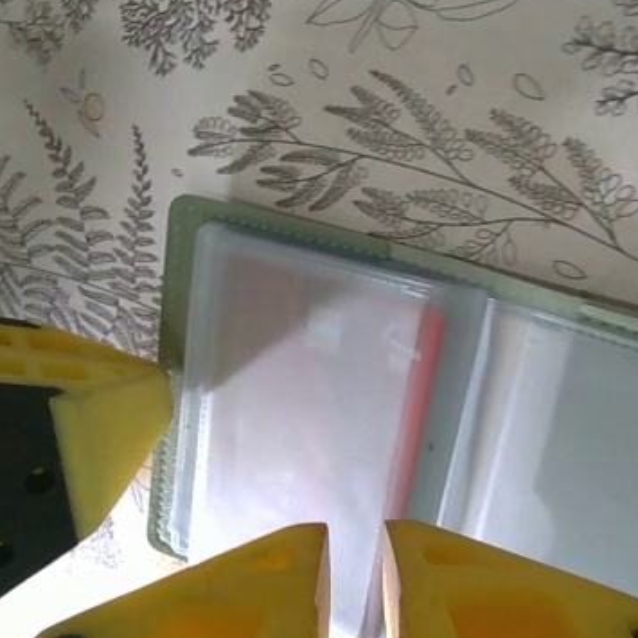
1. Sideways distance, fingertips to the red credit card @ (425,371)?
Right by 15 millimetres
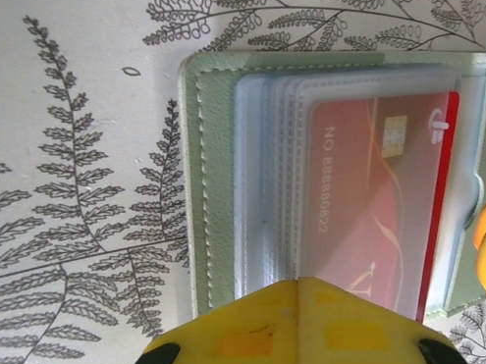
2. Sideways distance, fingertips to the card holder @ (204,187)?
Left by 22 millimetres
